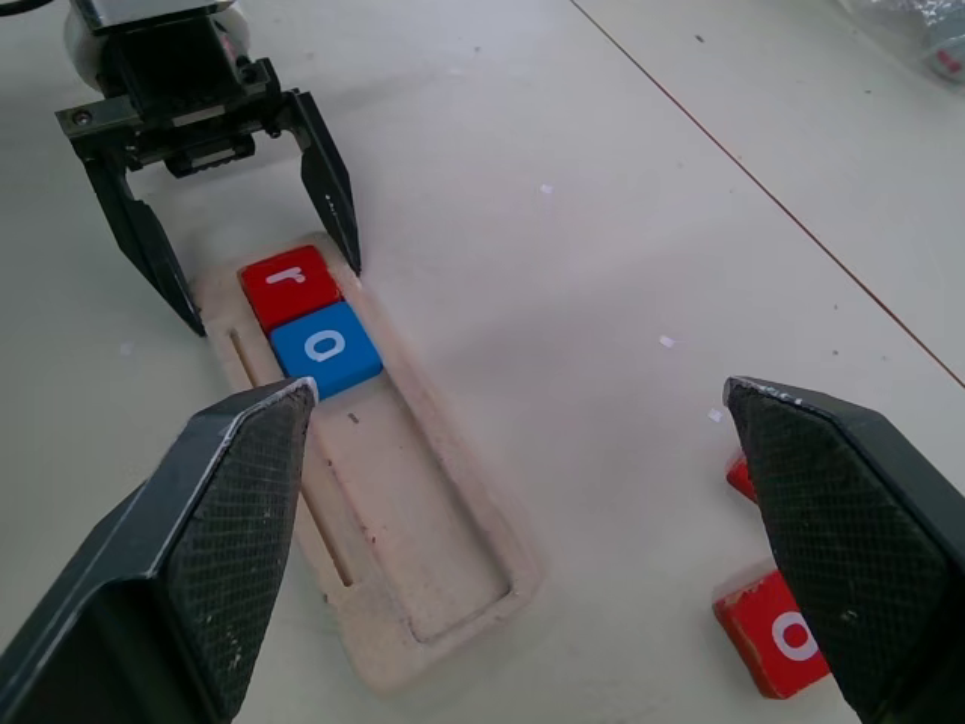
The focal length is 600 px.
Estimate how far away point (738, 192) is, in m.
0.273
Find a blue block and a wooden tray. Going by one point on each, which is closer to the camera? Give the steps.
Blue block: at (326, 346), depth ≈ 21.9 cm
Wooden tray: at (419, 564), depth ≈ 18.7 cm
Compare the depths: 18.7 < 21.9
Answer: wooden tray
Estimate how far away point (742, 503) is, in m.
0.203
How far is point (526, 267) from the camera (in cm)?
25.0
